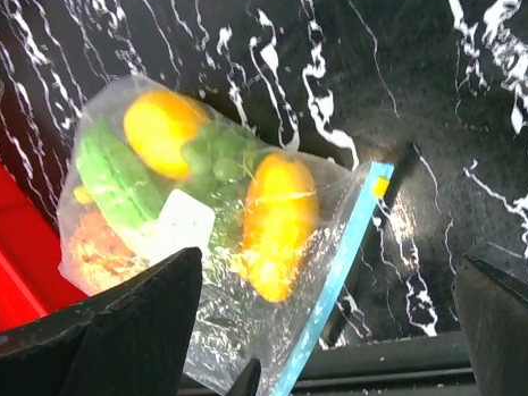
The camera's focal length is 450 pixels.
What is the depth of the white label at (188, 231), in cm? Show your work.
Physical size ≈ 4.0 cm
Edge pixels: (157, 224), (209, 236)
Size in pixels = √((209 − 157)² + (236 − 224)²) = 53 px
Distance from the camera = focal length × physical size / size in pixels = 450 × 4.0 / 53 = 34.0 cm
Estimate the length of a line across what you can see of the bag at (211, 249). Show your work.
Physical size ≈ 24.5 cm
Edge pixels: (64, 184), (334, 304)
Size in pixels = √((334 − 64)² + (304 − 184)²) = 295 px
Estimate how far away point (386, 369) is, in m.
0.389
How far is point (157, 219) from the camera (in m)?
0.326
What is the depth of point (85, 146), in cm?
34.3
